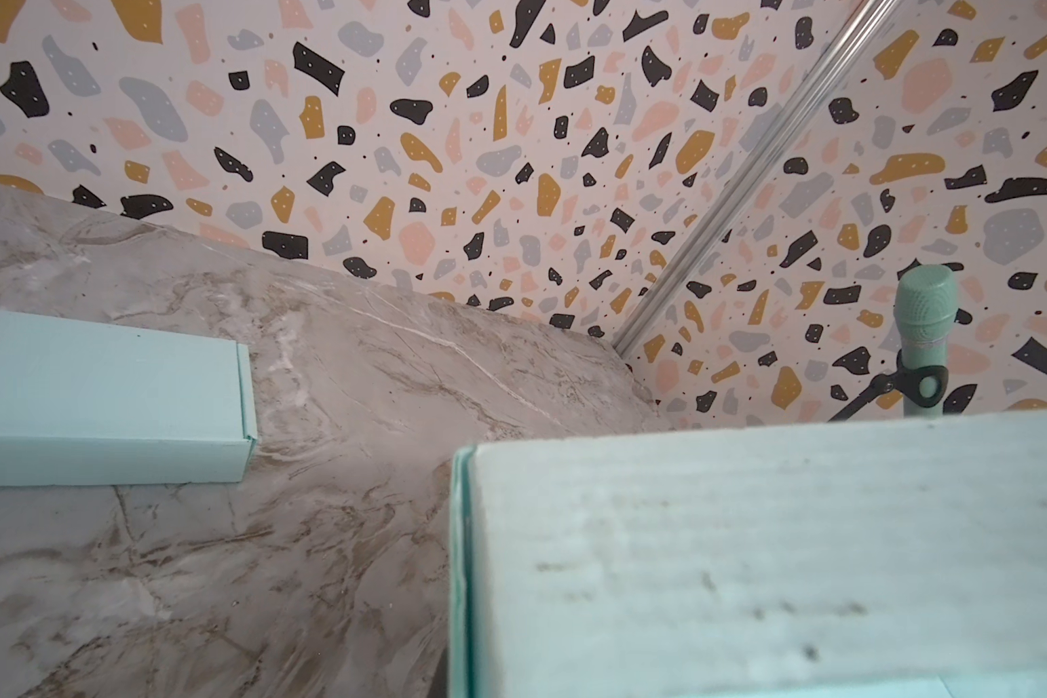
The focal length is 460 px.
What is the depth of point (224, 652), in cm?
26.9
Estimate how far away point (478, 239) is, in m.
0.694
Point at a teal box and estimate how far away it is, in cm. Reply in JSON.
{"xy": [70, 402], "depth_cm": 28.0}
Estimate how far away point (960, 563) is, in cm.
6.1
